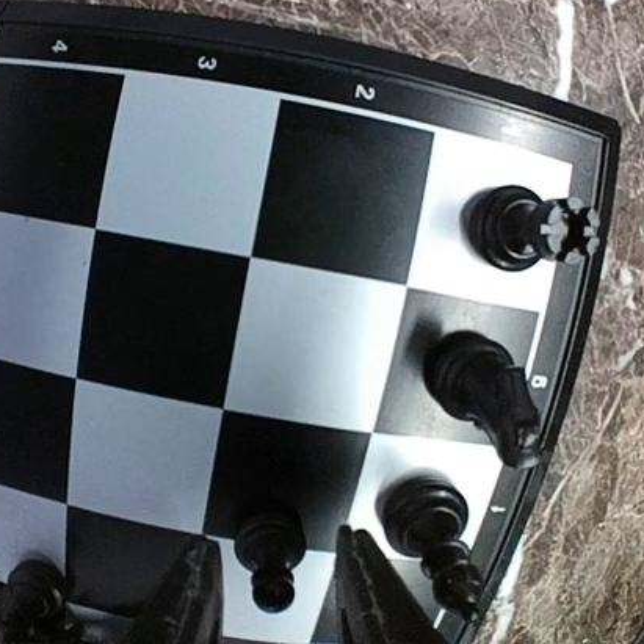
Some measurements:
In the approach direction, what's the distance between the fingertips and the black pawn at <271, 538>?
About 0.009m, forward only.
